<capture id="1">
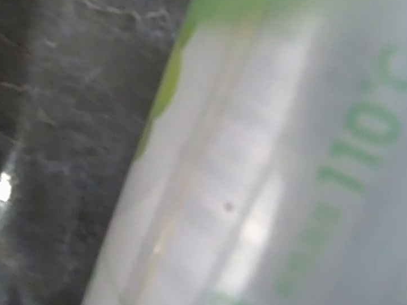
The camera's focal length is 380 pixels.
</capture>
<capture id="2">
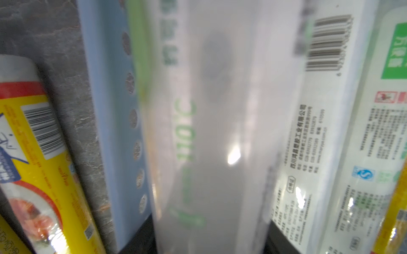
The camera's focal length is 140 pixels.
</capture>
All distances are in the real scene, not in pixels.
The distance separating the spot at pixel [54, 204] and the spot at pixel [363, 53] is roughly 24.3 cm.
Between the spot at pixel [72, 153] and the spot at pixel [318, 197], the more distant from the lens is the spot at pixel [72, 153].
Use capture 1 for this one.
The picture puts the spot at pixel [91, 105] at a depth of 7.7 cm.
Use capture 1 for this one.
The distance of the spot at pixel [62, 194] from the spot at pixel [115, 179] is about 1.2 cm.
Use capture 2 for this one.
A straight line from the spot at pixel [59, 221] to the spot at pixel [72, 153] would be 5.4 cm long.
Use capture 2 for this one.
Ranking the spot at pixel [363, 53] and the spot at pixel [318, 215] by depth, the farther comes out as the spot at pixel [318, 215].
